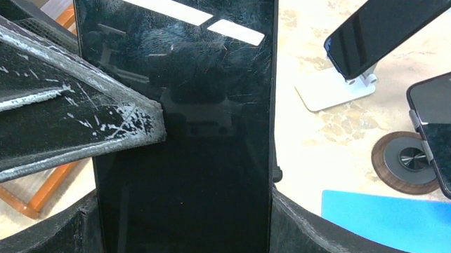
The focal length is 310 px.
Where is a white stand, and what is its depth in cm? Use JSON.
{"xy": [326, 90], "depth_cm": 47.2}
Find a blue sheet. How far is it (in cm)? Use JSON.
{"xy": [429, 228], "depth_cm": 37.2}
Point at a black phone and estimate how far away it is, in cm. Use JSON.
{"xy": [398, 11], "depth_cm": 36.2}
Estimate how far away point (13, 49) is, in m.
0.10
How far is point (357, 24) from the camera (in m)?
0.40
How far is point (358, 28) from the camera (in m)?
0.40
